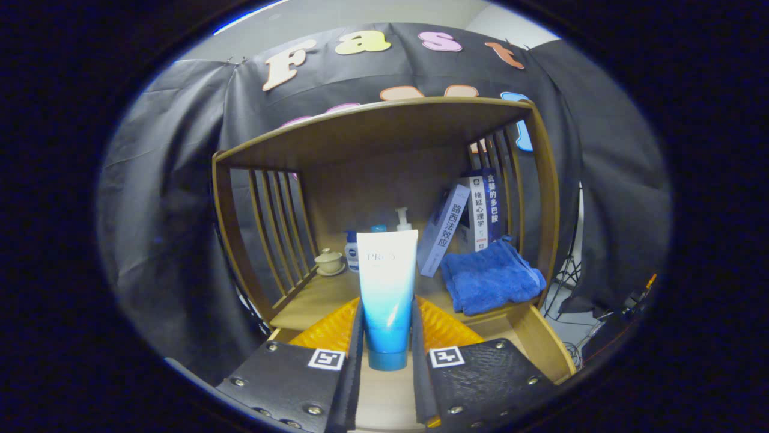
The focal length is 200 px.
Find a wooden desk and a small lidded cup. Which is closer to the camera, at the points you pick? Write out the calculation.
Wooden desk: at (312, 300), depth ≈ 39.9 cm
Small lidded cup: at (329, 261), depth ≈ 51.8 cm
Compare the depths: 39.9 < 51.8
Answer: wooden desk
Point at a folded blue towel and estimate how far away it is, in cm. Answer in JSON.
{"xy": [489, 276], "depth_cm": 29.9}
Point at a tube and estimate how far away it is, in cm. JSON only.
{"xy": [387, 294], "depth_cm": 11.6}
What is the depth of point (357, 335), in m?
0.086
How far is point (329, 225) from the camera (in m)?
0.605
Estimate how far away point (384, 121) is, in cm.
28.3
